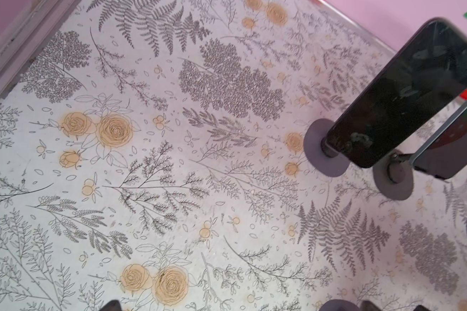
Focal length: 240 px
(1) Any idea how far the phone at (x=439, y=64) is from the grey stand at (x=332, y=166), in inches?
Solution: 6.6 inches
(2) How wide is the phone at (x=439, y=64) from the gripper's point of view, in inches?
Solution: 2.8 inches
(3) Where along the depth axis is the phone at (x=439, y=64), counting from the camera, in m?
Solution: 0.227 metres
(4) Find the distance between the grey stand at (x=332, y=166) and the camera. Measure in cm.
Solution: 36.3 centimetres
